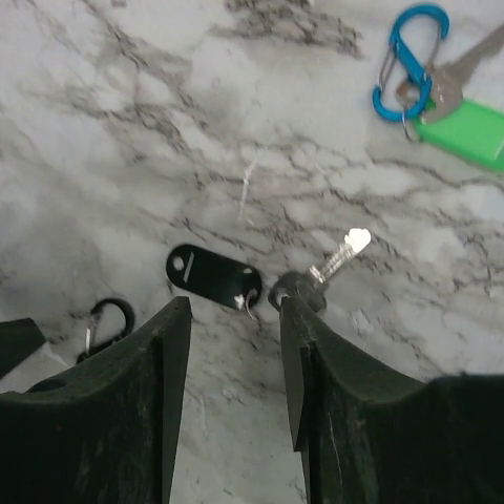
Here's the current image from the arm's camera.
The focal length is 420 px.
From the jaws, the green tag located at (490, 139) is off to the right as seen in the photo.
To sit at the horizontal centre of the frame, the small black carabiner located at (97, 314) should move right.
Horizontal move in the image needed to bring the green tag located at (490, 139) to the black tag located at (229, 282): left.
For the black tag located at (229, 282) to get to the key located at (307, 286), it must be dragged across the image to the right.
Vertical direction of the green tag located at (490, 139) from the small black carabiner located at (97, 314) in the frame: up
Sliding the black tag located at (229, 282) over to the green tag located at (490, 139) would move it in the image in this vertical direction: up.
